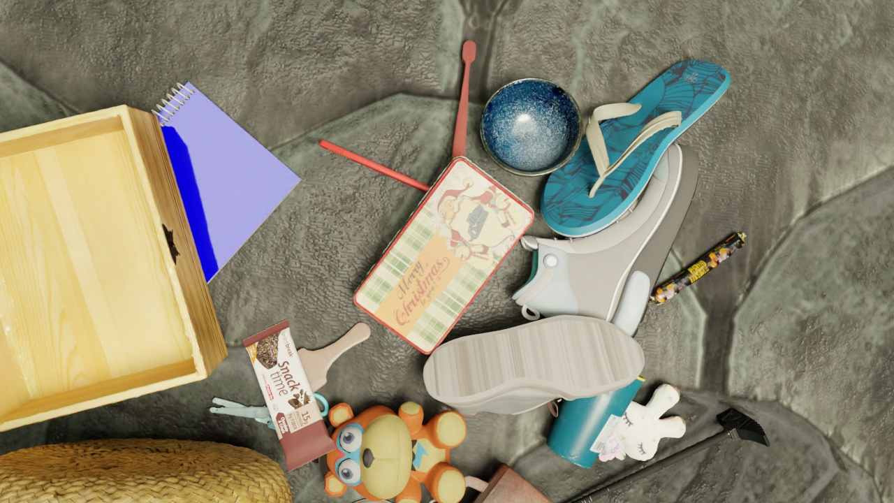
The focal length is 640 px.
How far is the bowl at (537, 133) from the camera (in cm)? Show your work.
Opposite edges: (480, 126), (582, 126)
Physical size across the line of sight: about 11.8 cm
Size in pixels = 582 - 480 = 102 px
Distance = focal length * physical size / size in pixels = 640 * 11.8 / 102 = 74.0 cm
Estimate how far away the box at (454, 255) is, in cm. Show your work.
Opposite edges: (498, 182), (388, 329)
Physical size across the line of sight: about 20.6 cm
Size in pixels = sqrt((498 - 388)^2 + (329 - 182)^2) = 184 px
Distance = focal length * physical size / size in pixels = 640 * 20.6 / 184 = 71.7 cm
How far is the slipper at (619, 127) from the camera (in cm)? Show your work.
Opposite edges: (693, 59), (552, 231)
Physical size across the line of sight: about 25.5 cm
Size in pixels = sqrt((693 - 552)^2 + (231 - 59)^2) = 222 px
Distance = focal length * physical size / size in pixels = 640 * 25.5 / 222 = 73.5 cm
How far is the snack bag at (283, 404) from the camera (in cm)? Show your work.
Opposite edges: (261, 331), (311, 461)
Physical size across the line of sight: about 15.3 cm
Size in pixels = sqrt((311 - 261)^2 + (461 - 331)^2) = 139 px
Distance = focal length * physical size / size in pixels = 640 * 15.3 / 139 = 70.4 cm
